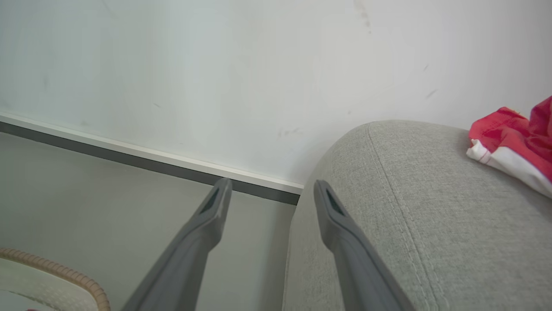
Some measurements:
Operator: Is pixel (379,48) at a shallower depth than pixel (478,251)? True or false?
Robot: False.
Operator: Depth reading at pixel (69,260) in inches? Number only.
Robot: 13.7
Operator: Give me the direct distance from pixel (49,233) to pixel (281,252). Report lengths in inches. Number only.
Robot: 17.8
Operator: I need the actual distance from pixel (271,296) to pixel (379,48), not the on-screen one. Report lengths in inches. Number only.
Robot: 18.5
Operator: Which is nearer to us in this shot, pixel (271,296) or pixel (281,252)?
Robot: pixel (271,296)
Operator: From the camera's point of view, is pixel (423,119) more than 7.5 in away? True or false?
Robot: True.
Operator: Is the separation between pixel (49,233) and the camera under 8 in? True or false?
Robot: False.
